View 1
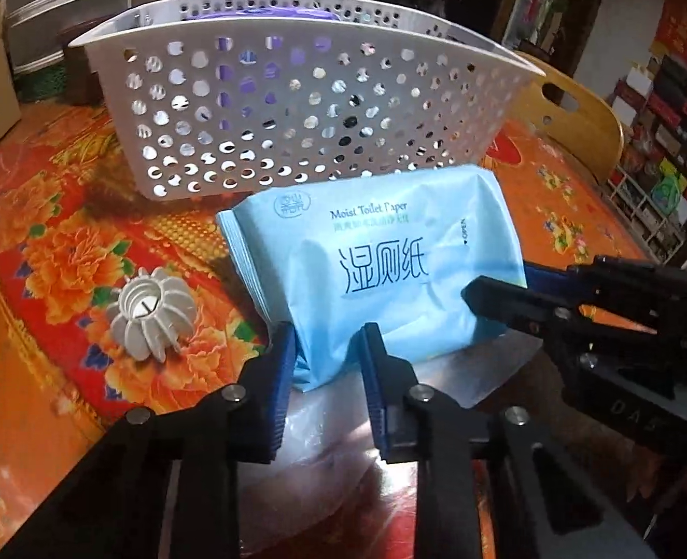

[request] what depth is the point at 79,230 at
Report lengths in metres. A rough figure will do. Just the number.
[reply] 0.16
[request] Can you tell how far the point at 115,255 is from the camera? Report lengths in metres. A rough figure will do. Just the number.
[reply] 0.16
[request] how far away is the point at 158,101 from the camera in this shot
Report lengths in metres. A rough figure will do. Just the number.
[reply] 0.12
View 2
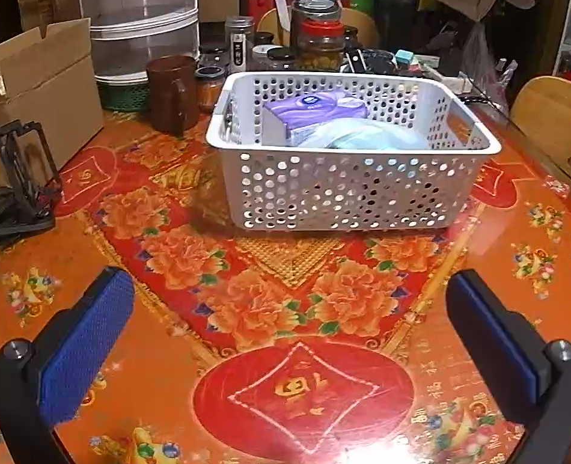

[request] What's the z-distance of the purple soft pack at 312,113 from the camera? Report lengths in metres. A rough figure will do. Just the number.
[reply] 0.41
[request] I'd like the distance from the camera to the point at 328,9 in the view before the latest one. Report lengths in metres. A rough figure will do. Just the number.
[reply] 0.25
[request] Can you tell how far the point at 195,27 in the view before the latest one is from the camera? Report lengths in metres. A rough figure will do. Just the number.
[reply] 0.09
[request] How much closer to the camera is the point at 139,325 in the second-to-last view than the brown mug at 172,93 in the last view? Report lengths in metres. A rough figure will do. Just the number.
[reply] 0.42
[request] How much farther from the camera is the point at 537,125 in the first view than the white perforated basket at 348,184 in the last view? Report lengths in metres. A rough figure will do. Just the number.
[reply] 0.26
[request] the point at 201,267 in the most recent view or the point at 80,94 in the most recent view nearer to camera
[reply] point at 201,267 in the most recent view
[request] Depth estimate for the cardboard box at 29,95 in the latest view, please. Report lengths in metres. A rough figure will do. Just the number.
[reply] 0.38
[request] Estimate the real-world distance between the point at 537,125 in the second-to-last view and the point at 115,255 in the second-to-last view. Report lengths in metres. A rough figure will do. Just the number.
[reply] 0.85
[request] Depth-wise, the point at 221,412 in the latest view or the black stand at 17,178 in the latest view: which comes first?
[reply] point at 221,412 in the latest view
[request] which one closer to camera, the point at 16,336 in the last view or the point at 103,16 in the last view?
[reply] point at 16,336 in the last view
